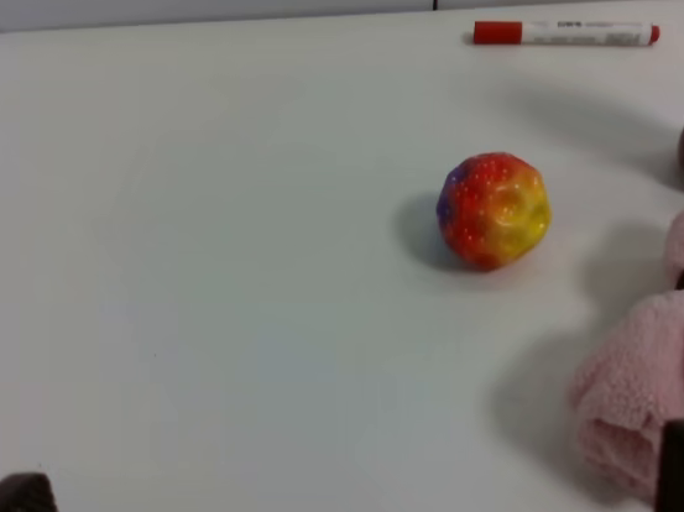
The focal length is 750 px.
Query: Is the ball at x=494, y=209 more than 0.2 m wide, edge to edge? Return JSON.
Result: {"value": false}
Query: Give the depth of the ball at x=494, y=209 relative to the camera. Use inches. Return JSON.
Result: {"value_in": 16.9}
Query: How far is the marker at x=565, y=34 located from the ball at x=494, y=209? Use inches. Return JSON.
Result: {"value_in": 10.2}
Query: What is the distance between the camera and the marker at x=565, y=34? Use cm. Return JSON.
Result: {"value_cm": 61.3}
